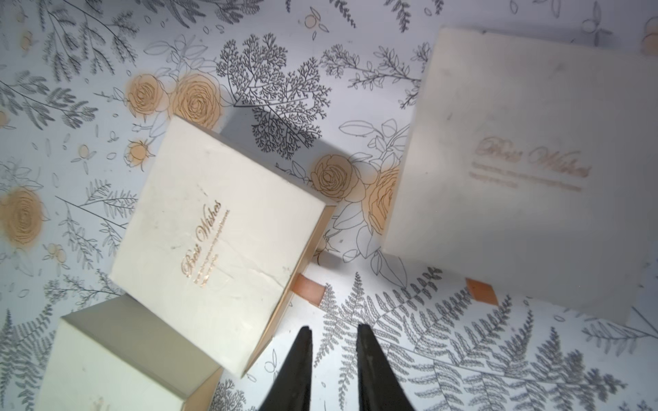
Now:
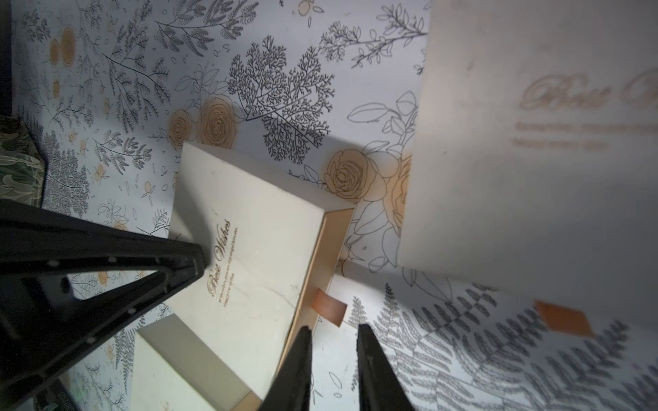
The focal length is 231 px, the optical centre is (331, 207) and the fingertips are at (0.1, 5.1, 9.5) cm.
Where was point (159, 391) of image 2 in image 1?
[90, 386]
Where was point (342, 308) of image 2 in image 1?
[321, 290]
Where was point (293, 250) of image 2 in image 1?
[289, 237]
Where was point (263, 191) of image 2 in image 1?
[264, 179]
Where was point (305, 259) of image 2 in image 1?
[301, 245]
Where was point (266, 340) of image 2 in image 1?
[248, 320]
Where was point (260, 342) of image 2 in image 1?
[242, 321]
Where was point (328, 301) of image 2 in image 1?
[308, 284]
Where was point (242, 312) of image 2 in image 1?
[222, 292]
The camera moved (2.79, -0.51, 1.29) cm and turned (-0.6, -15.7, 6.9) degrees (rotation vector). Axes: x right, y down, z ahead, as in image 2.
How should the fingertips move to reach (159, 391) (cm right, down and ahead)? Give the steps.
Same point in image 1: (90, 386)
Lens distortion: small
Corrected for the turn = (90, 386) rotated by (0.6, 15.7, -6.9) degrees = (213, 368)
Disparity in x = 213 - 159 = 54 px
Pixels from centre = 213 - 331 = -118 px
Depth = (focal length * move right - pixels from centre * move ahead) / disparity = (231 * 2.79 - (-118) * 1.29) / 54 = (644.49 - (-152.22)) / 54 = 796.71 / 54 = 14.8 cm
Right of the camera ≈ -11.1 cm
Down from the camera ≈ 11.1 cm
Offset = (right, down, depth) - fingertips = (-11.1, 11.1, 14.8) - (0.1, 5.1, 9.5) = (-11.2, 6.0, 5.3) cm
Would the fingertips close on that exact spot? no
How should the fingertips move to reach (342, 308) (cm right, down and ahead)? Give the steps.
Same point in image 1: (321, 290)
Lens distortion: small
Corrected for the turn = (321, 290) rotated by (0.6, 15.7, -6.9) degrees = (395, 287)
Disparity in x = 395 - 342 = 53 px
Pixels from centre = 395 - 331 = 64 px
Depth = (focal length * move right - pixels from centre * move ahead) / disparity = (231 * 2.79 - 64 * 1.29) / 53 = (644.49 - 82.56) / 53 = 561.93 / 53 = 10.6 cm
Right of the camera ≈ 0.5 cm
Down from the camera ≈ 4.3 cm
Offset = (right, down, depth) - fingertips = (0.5, 4.3, 10.6) - (0.1, 5.1, 9.5) = (0.4, -0.8, 1.1) cm
Would the fingertips close on that exact spot? maybe
